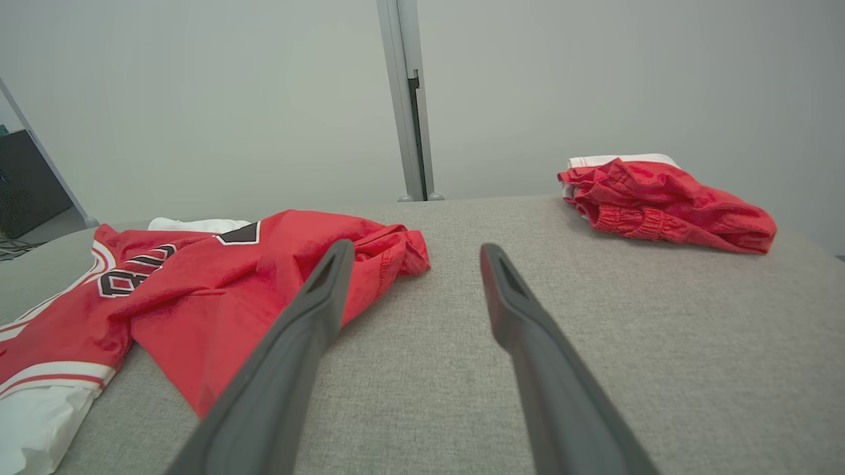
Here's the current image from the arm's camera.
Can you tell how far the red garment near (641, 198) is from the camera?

0.275 meters.

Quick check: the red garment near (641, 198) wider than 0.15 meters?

No.

